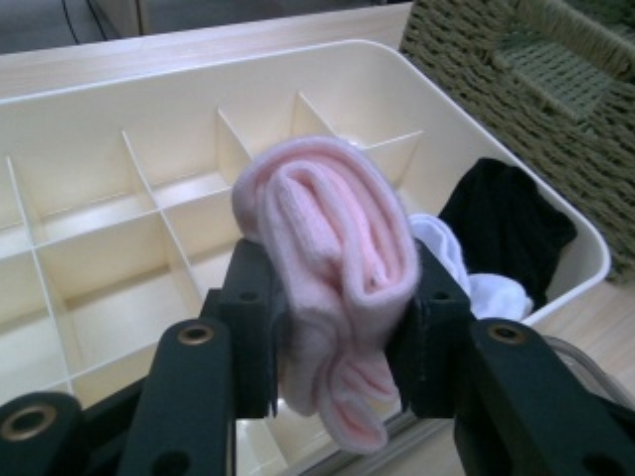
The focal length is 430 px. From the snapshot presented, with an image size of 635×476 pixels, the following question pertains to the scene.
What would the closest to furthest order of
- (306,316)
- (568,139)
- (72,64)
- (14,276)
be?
(306,316) < (14,276) < (568,139) < (72,64)

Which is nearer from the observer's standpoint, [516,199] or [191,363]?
[191,363]

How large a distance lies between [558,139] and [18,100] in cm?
31.9

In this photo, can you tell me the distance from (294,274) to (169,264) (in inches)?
6.48

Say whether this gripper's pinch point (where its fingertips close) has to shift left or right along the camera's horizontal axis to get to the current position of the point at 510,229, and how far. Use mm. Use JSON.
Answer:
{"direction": "right", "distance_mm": 89}

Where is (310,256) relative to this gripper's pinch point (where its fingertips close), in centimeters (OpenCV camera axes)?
(-0.3, -0.4, -2.9)

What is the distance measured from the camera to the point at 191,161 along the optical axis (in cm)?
27.3

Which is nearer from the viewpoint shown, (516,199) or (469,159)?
(516,199)

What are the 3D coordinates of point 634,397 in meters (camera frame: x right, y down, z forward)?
(0.176, 0.089, 0.252)

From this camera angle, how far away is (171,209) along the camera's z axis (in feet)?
0.67

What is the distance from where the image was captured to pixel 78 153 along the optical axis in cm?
22.4

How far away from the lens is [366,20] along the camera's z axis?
46.2cm

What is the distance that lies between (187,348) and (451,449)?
0.19 meters

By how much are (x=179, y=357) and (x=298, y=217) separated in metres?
0.04

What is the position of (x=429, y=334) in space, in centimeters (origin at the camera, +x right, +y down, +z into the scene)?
(2.0, 1.7, 7.8)

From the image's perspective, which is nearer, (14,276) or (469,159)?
(14,276)

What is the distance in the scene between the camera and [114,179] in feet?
0.81

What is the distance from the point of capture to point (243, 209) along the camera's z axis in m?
0.10

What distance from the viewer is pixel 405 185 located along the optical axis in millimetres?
307

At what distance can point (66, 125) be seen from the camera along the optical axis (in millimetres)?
210

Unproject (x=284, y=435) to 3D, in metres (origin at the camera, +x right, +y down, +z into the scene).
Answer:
(-0.016, 0.092, 0.199)

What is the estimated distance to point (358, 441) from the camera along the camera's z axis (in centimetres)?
9.4

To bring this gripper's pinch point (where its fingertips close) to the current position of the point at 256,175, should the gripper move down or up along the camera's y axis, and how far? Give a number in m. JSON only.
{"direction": "up", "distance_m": 0.021}

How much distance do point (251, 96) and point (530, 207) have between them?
168 millimetres

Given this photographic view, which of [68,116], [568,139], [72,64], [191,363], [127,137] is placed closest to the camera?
[191,363]

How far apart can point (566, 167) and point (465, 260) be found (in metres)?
0.15

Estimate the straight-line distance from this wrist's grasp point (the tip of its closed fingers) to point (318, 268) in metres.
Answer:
0.03
